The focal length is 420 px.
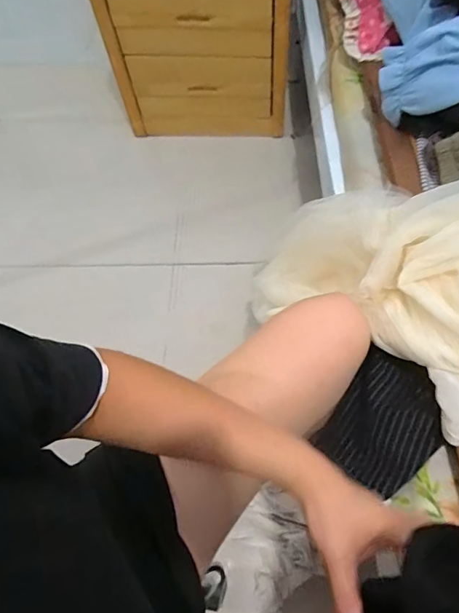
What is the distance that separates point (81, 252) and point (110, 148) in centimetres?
38.6

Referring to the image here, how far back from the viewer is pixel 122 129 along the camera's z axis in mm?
1283

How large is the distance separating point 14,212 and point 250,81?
2.294ft

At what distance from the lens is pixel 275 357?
1.505ft

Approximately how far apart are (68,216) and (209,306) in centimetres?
44.6

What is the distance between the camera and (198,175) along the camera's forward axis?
1.279 m

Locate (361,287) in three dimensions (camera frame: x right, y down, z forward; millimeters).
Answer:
(165, -25, 509)

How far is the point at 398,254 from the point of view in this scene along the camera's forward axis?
18.88 inches

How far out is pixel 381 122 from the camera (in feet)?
2.317

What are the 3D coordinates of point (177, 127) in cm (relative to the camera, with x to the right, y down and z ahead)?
(-14.6, -52.8, 124.2)

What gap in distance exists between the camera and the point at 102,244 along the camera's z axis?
3.711ft

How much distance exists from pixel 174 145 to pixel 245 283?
0.501 m

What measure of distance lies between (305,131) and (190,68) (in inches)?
15.72

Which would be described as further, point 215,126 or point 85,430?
point 215,126

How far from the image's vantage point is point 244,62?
1049 millimetres

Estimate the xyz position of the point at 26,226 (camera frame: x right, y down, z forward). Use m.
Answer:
(-0.508, -0.207, 1.146)

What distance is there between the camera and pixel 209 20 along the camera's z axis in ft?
3.108

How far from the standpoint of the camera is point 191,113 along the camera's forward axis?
3.932 ft

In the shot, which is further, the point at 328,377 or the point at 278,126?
the point at 278,126

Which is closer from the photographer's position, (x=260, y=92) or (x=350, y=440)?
(x=350, y=440)

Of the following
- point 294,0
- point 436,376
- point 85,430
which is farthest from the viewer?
point 294,0

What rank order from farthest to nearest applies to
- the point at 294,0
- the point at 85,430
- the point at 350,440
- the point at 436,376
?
the point at 294,0, the point at 350,440, the point at 436,376, the point at 85,430

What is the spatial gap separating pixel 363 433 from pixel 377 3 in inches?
31.56
